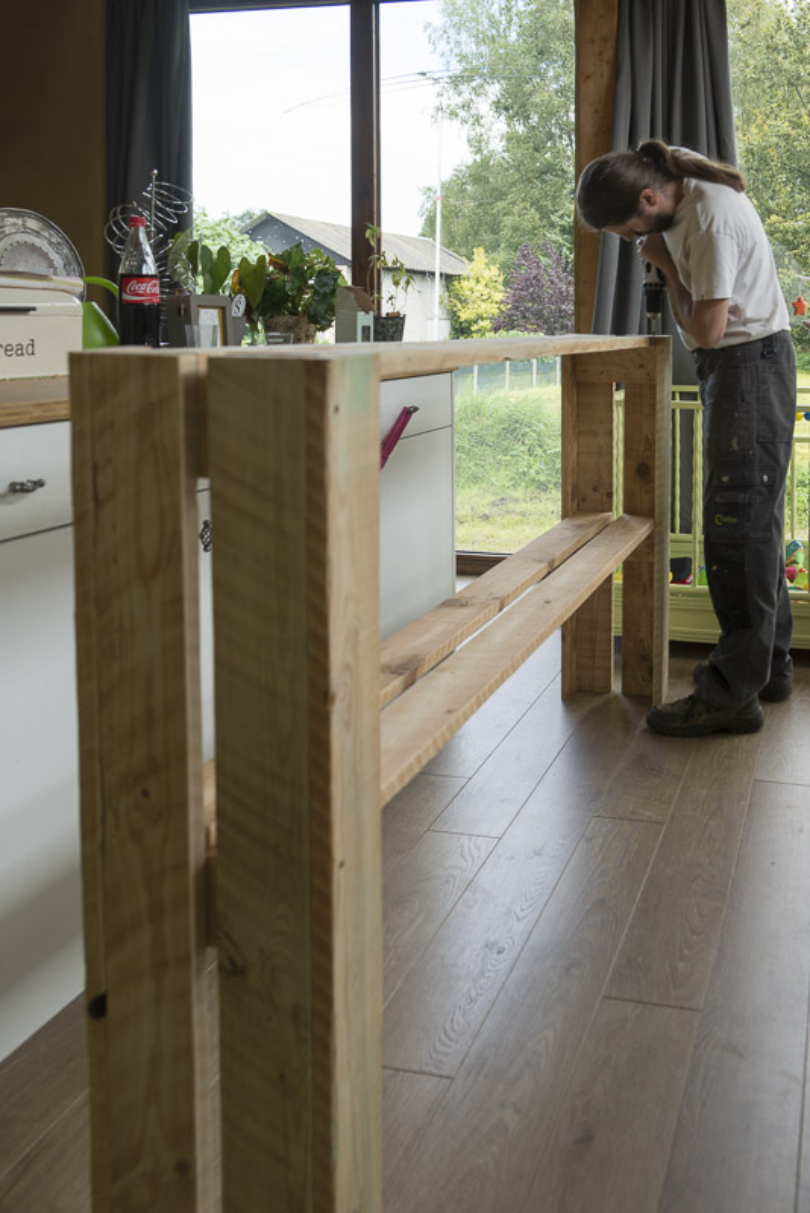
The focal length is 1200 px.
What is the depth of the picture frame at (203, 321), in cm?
233.6
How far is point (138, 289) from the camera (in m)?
2.254
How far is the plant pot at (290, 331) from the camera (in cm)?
266.8
